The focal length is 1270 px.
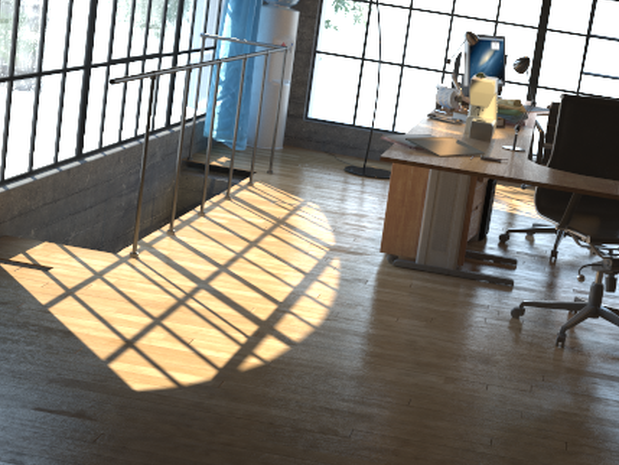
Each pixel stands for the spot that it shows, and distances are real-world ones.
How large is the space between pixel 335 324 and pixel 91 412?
4.84 feet

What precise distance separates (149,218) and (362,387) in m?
3.87

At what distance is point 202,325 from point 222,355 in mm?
354

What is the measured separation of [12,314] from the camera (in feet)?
15.6

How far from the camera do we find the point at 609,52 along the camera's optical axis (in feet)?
69.2

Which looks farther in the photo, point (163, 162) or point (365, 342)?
point (163, 162)

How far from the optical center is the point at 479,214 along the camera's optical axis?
7.07m

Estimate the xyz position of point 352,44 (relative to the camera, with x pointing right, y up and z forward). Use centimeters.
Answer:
(87, 373, 2518)

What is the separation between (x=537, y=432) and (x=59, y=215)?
3.18 meters

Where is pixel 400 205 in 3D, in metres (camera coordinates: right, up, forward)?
(0.45, 0.13, 6.26)

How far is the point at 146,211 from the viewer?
314 inches

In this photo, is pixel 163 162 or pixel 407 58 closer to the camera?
pixel 163 162

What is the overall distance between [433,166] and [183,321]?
1.12 m

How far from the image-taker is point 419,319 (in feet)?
17.7

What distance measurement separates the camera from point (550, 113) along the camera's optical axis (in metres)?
6.88

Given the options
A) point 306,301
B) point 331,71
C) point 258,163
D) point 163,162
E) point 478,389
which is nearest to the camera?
point 478,389

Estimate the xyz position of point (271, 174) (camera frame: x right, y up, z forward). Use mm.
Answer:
(-241, 385, 8441)

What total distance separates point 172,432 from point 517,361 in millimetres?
1667

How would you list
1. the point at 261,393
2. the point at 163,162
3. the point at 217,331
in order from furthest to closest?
the point at 163,162 → the point at 217,331 → the point at 261,393

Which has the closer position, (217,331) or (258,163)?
(217,331)

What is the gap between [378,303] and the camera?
5553 mm

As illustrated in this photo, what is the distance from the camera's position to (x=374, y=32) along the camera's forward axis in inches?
969

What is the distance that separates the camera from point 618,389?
477 cm
